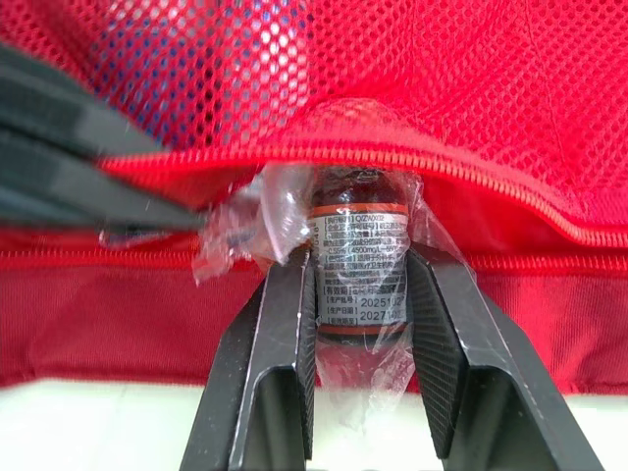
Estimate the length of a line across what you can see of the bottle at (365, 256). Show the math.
Physical size ≈ 2.1 cm
Edges: (314, 256), (404, 256)
Size in pixels = 404 - 314 = 90 px
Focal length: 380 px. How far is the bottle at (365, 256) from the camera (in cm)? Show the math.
Distance from the camera = focal length * physical size / size in pixels = 380 * 2.1 / 90 = 8.9 cm
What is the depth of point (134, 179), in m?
0.067
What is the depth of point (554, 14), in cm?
13.2
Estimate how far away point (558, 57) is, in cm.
12.3
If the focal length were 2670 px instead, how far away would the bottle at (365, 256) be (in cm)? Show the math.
Distance from the camera = focal length * physical size / size in pixels = 2670 * 2.1 / 90 = 62.3 cm
